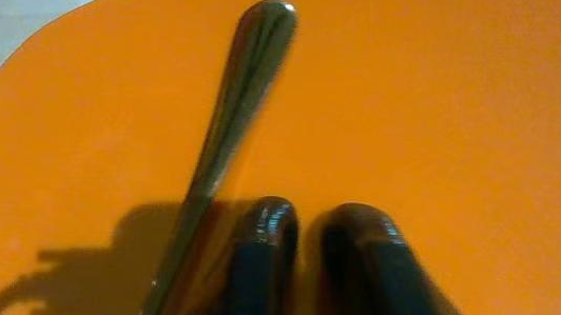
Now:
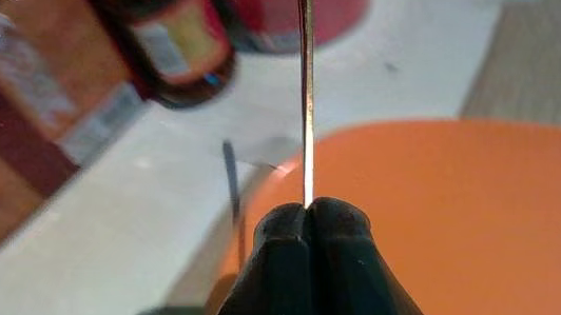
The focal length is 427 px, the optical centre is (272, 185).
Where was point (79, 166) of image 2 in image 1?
out of view
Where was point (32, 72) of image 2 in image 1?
out of view
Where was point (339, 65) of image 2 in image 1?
out of view
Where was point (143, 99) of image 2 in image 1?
out of view
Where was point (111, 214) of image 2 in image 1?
out of view
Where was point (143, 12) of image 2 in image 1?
out of view
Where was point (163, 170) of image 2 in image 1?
out of view
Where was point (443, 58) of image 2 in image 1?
out of view
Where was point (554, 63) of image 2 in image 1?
out of view
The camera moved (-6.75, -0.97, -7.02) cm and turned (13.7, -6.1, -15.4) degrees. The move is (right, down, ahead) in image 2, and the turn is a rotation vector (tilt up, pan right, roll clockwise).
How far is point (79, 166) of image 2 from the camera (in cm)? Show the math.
Same point in image 1: out of view, so can't triangulate
Depth by eye ≈ 26.8 cm
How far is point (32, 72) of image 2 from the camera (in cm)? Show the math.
Same point in image 1: out of view, so can't triangulate
Depth by eye ≈ 22.4 cm
